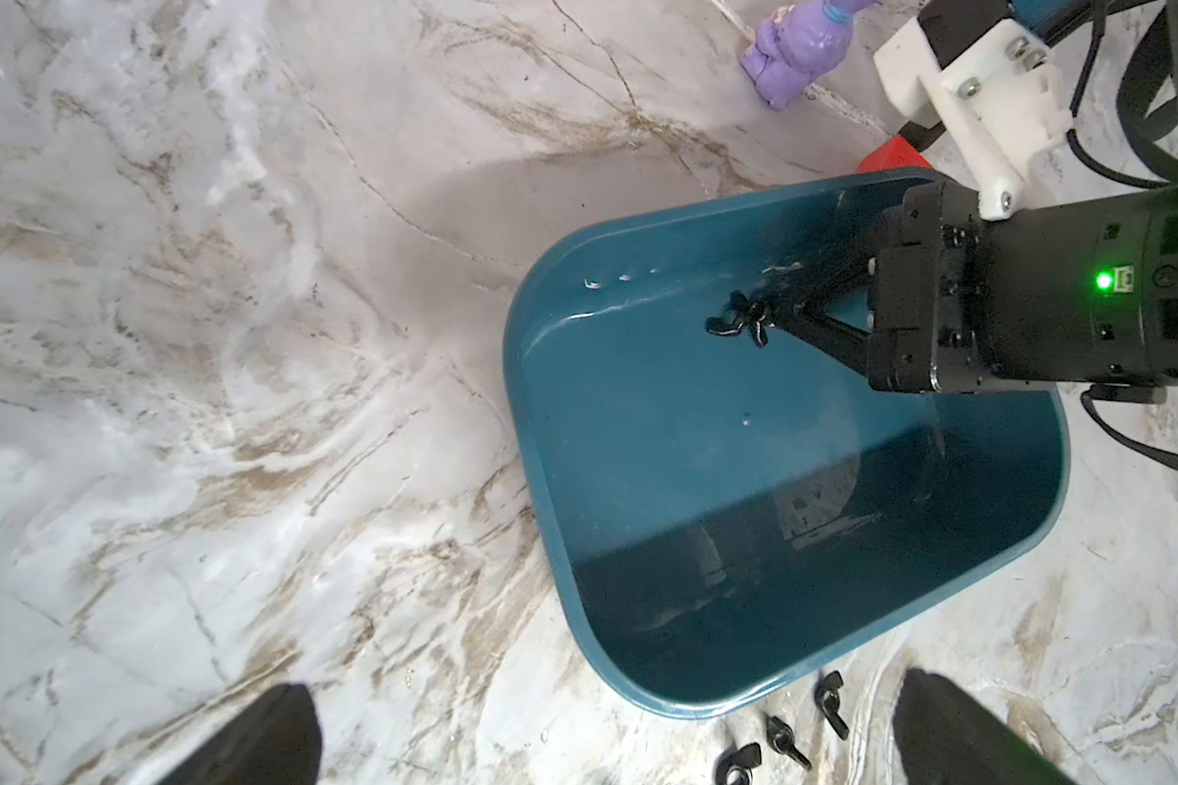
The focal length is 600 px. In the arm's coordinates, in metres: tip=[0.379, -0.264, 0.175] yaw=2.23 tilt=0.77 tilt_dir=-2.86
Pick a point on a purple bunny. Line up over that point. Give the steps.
Purple bunny: pixel (800, 46)
Going straight down, the gripper lands at: (475, 596)
Gap right in the picture ≈ 0.137 m
Gap up in the picture ≈ 0.234 m
Picture right, in the arm's axes = (cos(yaw), sin(yaw)) = (cos(2.23), sin(2.23)) = (-0.612, 0.790)
Picture up, in the arm's axes = (-sin(yaw), cos(yaw)) = (-0.790, -0.612)
Move = gap right * picture right + gap up * picture up = 0.137 * (-0.612, 0.790) + 0.234 * (-0.790, -0.612) = (-0.269, -0.035) m
Target = tip + move = (0.379, -0.264) + (-0.269, -0.035) = (0.110, -0.299) m
Distance to move = sqrt((-0.269)^2 + (-0.035)^2) = 0.271 m
Lined up before the move (within 0.02 m)? 0.271 >= 0.02, so no
